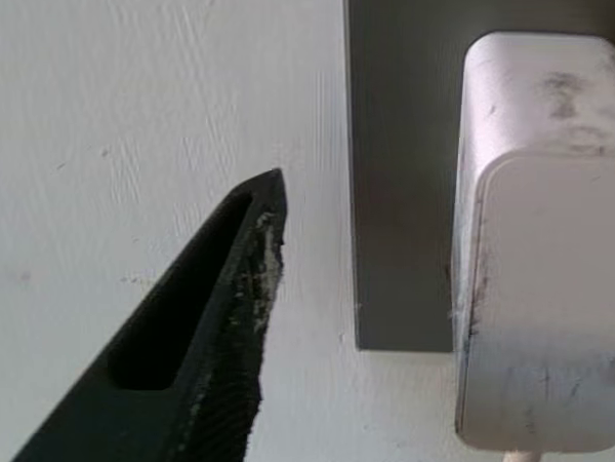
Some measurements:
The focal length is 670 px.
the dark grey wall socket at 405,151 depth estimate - 5.0 inches
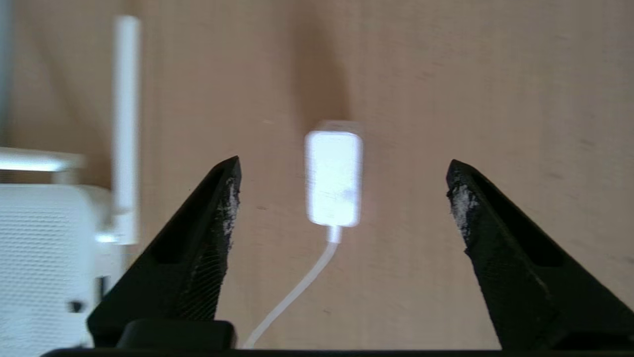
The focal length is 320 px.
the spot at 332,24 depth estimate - 8.9 inches
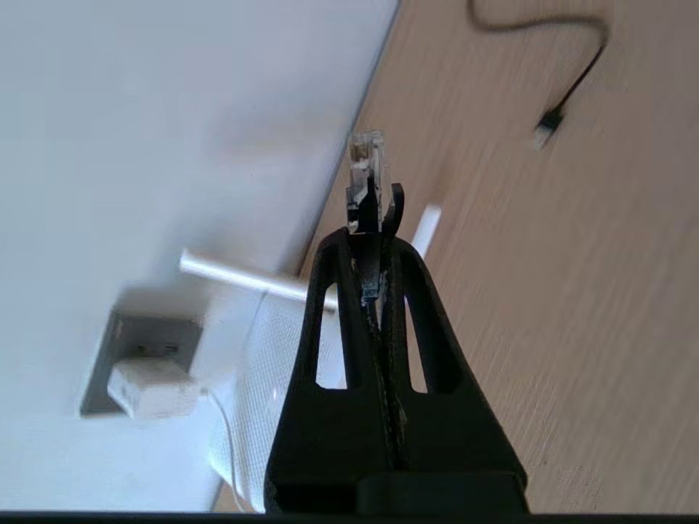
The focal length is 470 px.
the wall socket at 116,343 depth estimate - 14.7 inches
